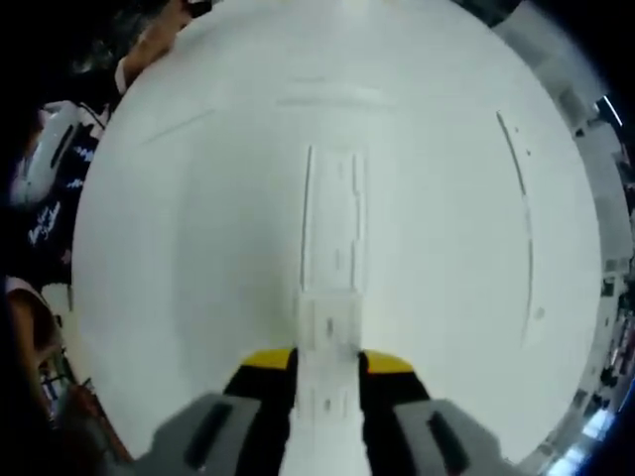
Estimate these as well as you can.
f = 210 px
camera-to-spot at [428, 129] distance - 0.137 metres
true distance the spot at [444, 229] to the spot at [475, 118] - 0.145 metres
distance from camera to the spot at [258, 132] - 0.130 metres
depth at the spot at [369, 97] - 0.137 metres
est. distance the spot at [428, 129] to the spot at [176, 114] - 0.230 metres
